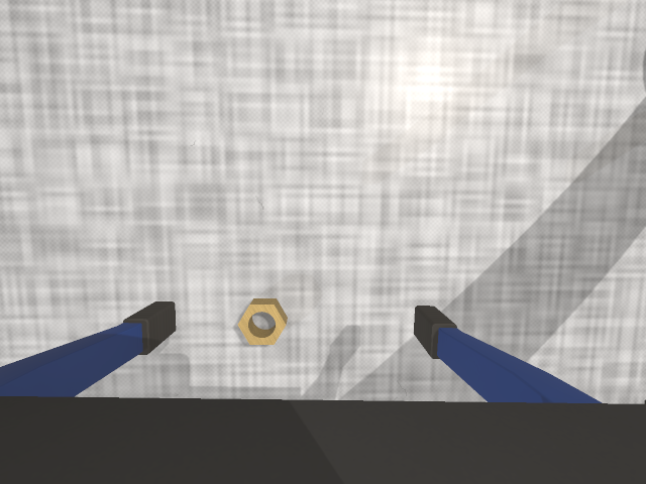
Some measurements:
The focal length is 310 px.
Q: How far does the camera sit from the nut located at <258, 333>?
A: about 20.0 cm
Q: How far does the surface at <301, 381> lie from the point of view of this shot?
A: about 21.2 cm
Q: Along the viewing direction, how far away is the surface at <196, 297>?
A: about 20.3 cm
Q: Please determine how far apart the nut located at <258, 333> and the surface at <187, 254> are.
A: about 6.8 cm
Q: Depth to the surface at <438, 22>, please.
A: about 19.1 cm
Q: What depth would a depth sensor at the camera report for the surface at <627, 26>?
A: about 19.5 cm
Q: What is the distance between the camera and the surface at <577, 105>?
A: about 19.9 cm
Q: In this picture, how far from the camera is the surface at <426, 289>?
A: about 20.8 cm
